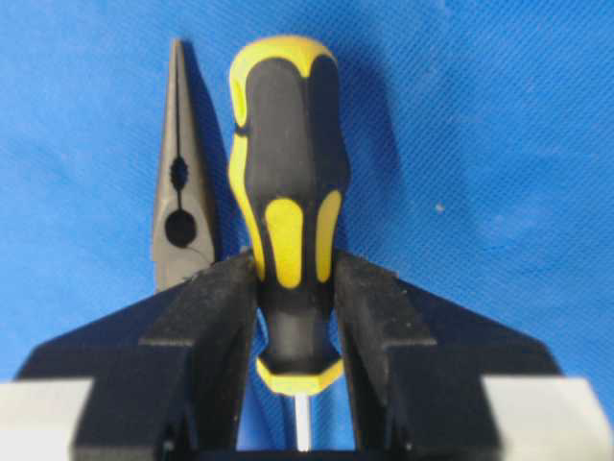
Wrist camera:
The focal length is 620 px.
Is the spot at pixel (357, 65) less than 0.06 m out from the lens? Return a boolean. False
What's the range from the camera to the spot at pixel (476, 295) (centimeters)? 16.2 cm
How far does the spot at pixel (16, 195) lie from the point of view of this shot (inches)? 6.4 in
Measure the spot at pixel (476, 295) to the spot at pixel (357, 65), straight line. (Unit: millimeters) 66 mm
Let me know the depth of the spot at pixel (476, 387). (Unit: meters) 0.078 m
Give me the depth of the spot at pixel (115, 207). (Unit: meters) 0.162 m
